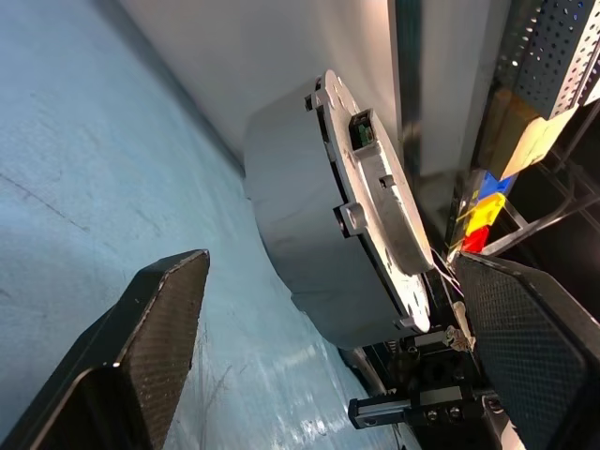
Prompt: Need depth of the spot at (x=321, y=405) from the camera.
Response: 44.9 cm.

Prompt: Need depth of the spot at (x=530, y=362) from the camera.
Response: 7.1 cm.

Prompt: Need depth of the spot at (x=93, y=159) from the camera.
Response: 23.1 cm.

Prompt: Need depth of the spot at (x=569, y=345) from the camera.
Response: 6.1 cm.

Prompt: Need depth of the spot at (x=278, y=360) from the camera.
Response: 38.4 cm.

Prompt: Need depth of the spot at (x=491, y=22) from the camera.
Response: 56.0 cm.

